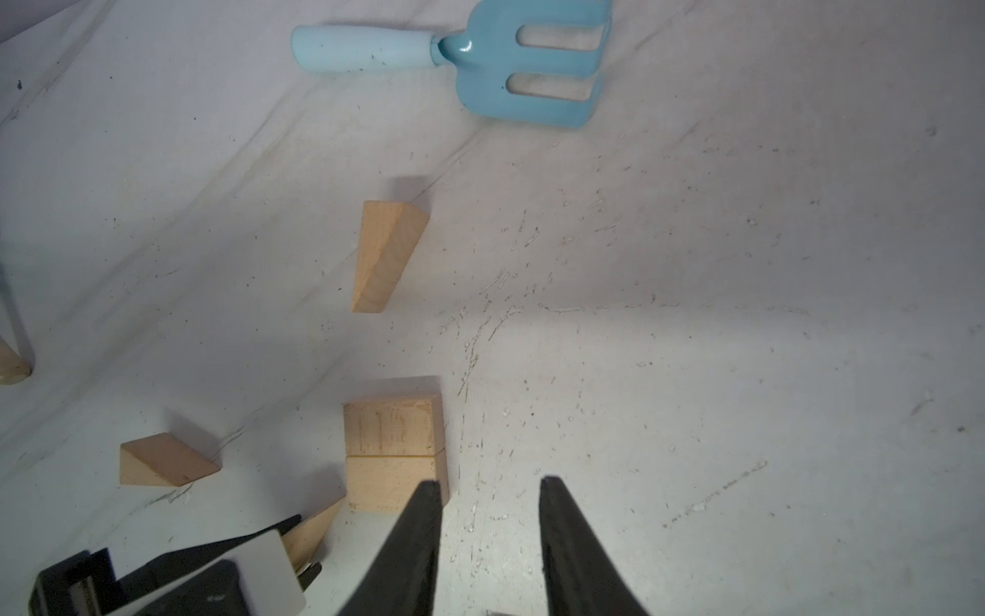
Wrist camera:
**Question:** I need to line up with the square at column 393, row 447. How far sideways? Round it.
**Answer:** 6 cm left

**Question:** Please estimate how far the square at column 393, row 447 lies ahead of the gripper tips along its pointing axis. Round it.
**Answer:** 8 cm

